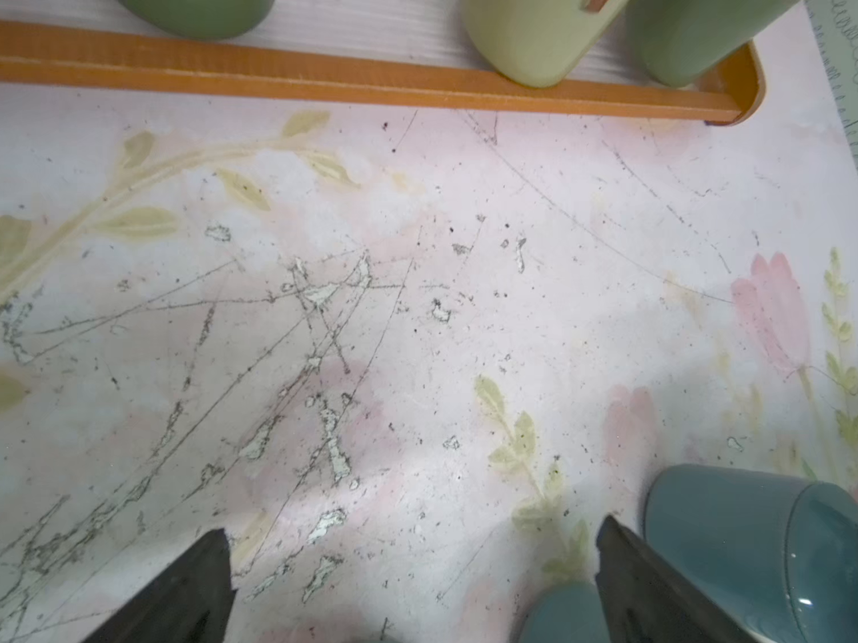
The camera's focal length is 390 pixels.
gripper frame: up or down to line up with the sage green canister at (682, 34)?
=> The gripper should go up.
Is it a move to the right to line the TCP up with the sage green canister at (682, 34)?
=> yep
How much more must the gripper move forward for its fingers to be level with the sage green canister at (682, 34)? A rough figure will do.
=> 24cm from the fingertips.
